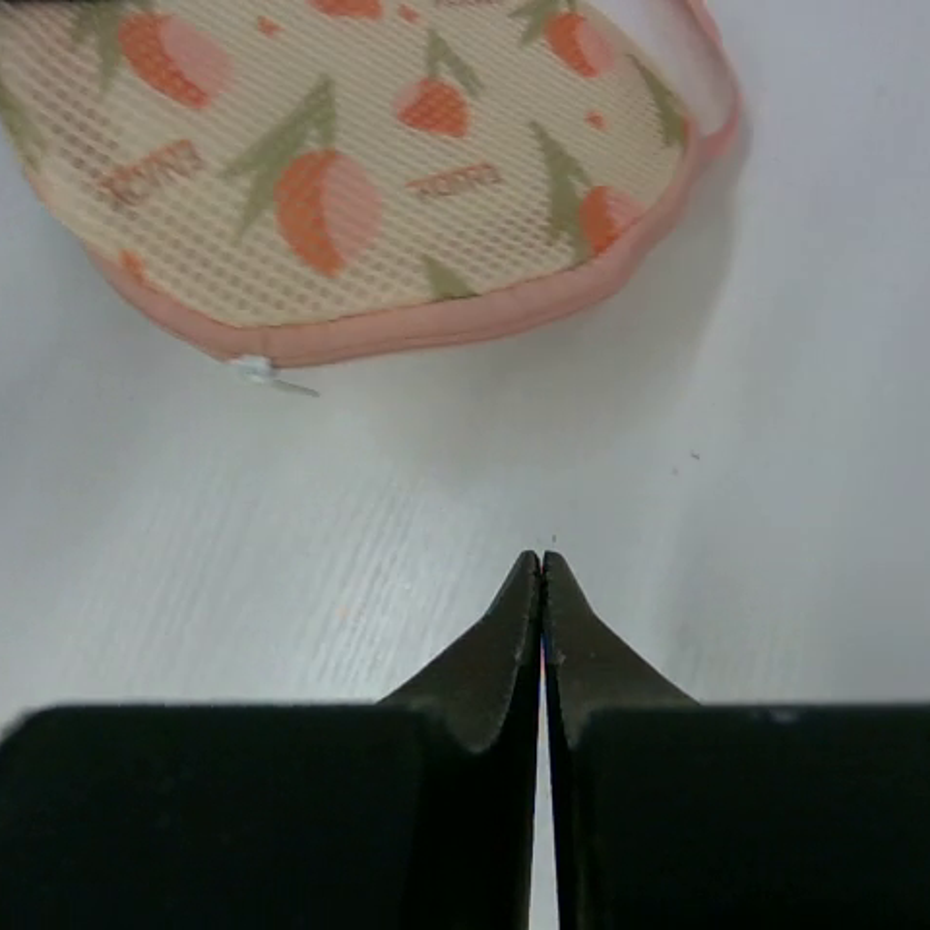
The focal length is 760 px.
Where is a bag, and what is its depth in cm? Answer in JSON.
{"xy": [312, 183], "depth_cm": 17.2}
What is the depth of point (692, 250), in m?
0.26
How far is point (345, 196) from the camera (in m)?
0.17
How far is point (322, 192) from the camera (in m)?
0.17
